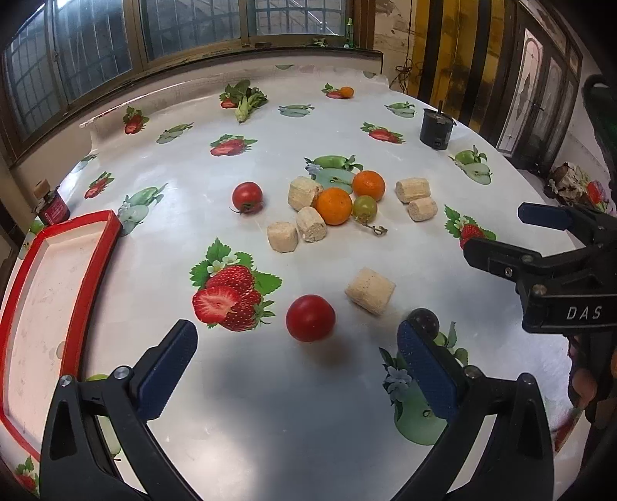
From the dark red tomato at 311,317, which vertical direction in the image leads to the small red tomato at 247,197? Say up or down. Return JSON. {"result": "up"}
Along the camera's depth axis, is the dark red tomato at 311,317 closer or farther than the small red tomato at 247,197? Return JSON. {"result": "closer"}
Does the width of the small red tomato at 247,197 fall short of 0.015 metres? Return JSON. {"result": false}
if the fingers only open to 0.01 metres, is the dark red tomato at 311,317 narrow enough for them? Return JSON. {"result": false}
